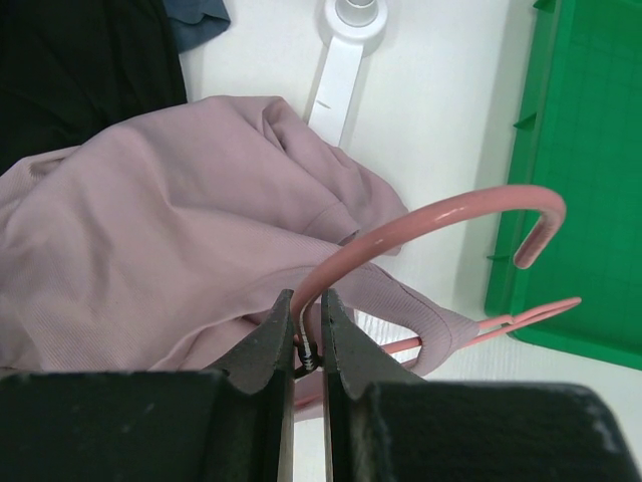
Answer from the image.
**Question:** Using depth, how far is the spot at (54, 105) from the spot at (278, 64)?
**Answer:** roughly 17.7 cm

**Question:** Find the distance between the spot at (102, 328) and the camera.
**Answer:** I'd say 27.3 cm.

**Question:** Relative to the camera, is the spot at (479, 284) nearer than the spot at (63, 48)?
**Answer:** No.

